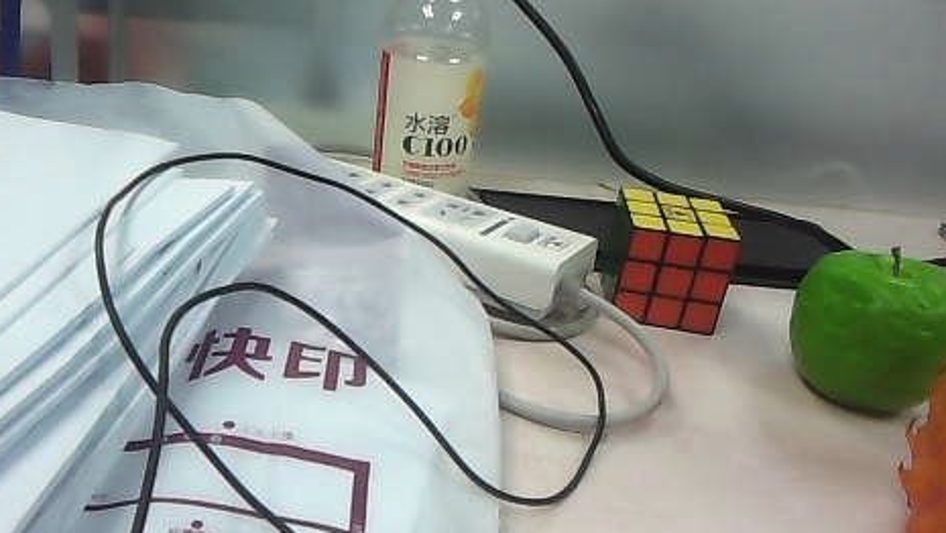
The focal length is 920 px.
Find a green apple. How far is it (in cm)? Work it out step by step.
Position in the image: (879, 330)
Edge pixels: (825, 397), (916, 259)
Span in the image = sqrt((916 - 825)**2 + (397 - 259)**2) = 165 px
True span ~ 8.0 cm
Distance from the camera = focal length * true span / span in the image = 920 * 8.0 / 165 = 44.6 cm
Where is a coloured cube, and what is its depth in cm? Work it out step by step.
Position in the image: (674, 259)
Edge pixels: (660, 325), (684, 197)
Span in the image = sqrt((684 - 660)**2 + (325 - 197)**2) = 130 px
True span ~ 7.5 cm
Distance from the camera = focal length * true span / span in the image = 920 * 7.5 / 130 = 53.1 cm
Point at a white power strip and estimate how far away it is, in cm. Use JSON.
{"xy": [481, 232], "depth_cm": 48.7}
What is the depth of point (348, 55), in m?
0.651
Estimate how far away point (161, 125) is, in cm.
47.8
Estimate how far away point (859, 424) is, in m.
0.445
